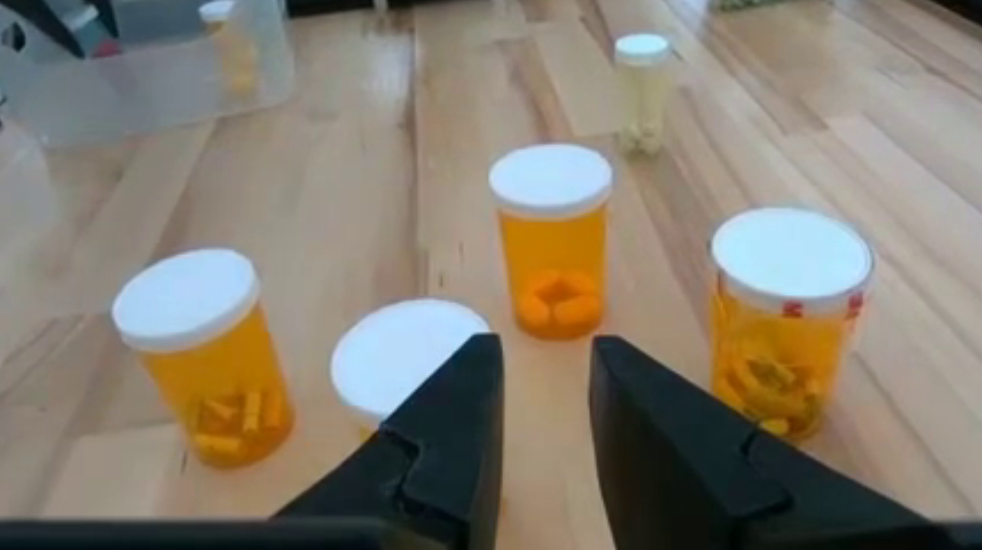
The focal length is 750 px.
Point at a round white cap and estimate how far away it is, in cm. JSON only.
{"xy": [409, 335], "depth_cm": 20.5}
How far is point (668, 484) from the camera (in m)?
0.08
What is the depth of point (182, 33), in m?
0.60
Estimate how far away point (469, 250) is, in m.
0.35
